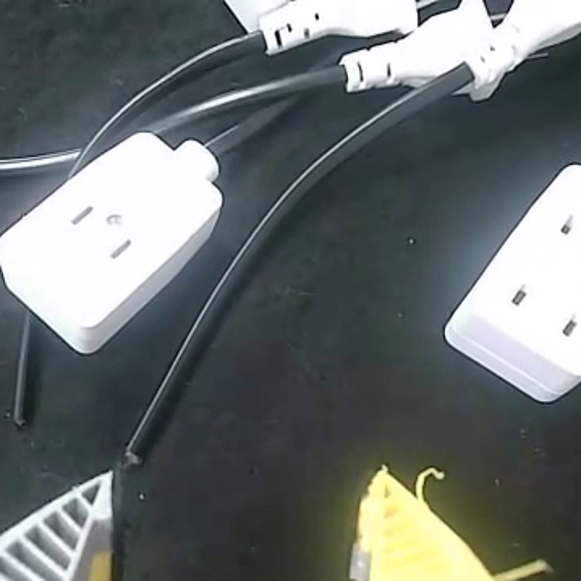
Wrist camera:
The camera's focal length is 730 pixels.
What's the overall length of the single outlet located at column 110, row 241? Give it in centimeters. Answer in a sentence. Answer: The longest visible dimension of the single outlet located at column 110, row 241 is 5.7 cm.
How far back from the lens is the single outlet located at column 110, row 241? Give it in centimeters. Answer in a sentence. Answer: In camera coordinates, the single outlet located at column 110, row 241 has a depth of 16.4 cm.
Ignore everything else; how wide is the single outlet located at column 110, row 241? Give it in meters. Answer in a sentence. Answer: In reality, the single outlet located at column 110, row 241 is 0.032 m wide.
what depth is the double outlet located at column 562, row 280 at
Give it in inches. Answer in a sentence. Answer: From where the picture was taken, the double outlet located at column 562, row 280 is about 6.1 in away.
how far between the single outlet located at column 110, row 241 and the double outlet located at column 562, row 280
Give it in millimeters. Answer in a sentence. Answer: The straight-line distance between the single outlet located at column 110, row 241 and the double outlet located at column 562, row 280 is 97 mm.
